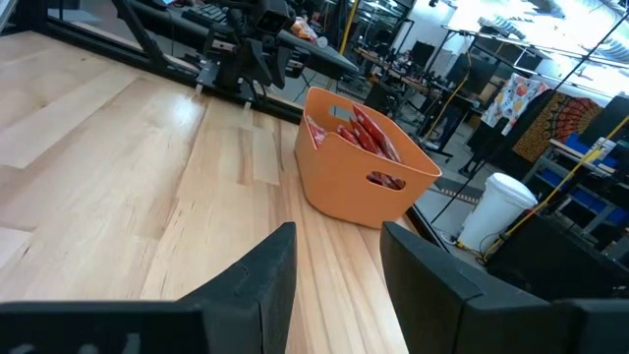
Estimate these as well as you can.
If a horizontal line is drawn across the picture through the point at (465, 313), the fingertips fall above it.
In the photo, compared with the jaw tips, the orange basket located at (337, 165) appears higher.
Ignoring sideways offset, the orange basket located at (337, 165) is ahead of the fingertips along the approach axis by 30 centimeters.
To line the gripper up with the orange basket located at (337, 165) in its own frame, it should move 2 centimeters to the right and 7 centimeters down.
